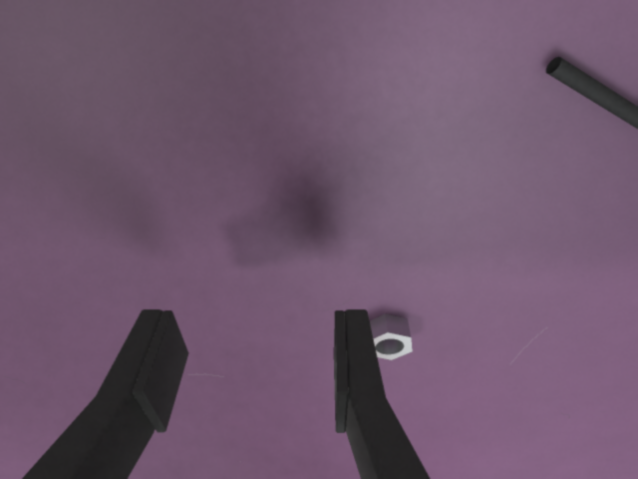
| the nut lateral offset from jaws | 43 mm right |
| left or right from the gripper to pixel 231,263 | left |
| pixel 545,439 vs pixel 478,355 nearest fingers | pixel 478,355 |
